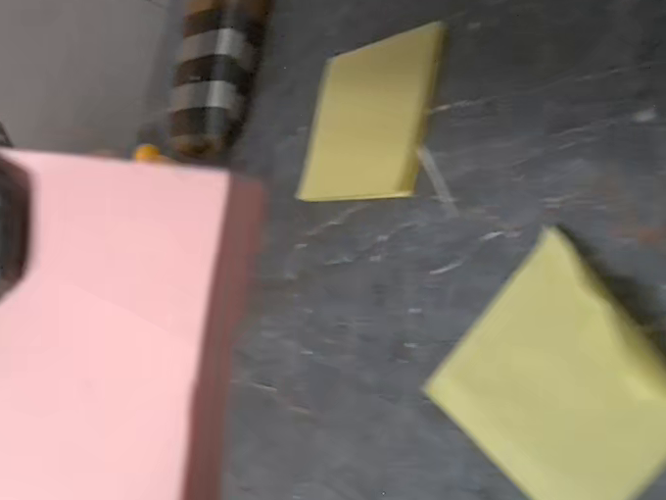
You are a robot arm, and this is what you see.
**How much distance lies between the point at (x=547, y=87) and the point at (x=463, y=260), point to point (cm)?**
6.9 cm

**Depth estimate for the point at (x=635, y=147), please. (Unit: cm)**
26.0 cm

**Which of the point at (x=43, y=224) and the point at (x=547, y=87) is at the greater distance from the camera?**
the point at (x=547, y=87)

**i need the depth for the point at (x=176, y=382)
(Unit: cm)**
7.7 cm

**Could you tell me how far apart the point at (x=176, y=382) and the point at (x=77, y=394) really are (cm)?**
2.4 cm

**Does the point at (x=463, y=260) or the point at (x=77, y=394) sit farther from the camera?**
the point at (x=463, y=260)

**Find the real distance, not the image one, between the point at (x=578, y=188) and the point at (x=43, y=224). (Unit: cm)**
21.7 cm

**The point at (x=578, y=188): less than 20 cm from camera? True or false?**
false

